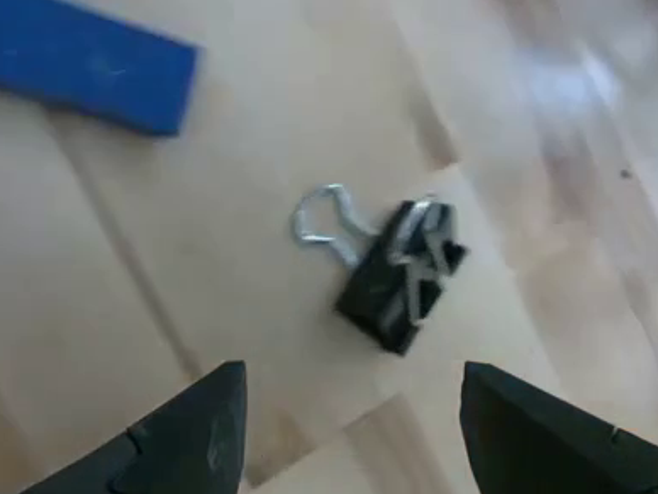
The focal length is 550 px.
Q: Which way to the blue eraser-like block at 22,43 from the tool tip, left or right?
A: left
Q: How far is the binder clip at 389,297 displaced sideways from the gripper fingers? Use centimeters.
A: right: 0.7 centimeters
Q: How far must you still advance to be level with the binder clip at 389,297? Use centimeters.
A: 2.5 centimeters
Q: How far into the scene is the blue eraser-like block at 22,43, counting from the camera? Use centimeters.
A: 10.5 centimeters
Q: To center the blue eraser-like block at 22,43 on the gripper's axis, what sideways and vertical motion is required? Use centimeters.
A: left: 6.6 centimeters; up: 6.4 centimeters
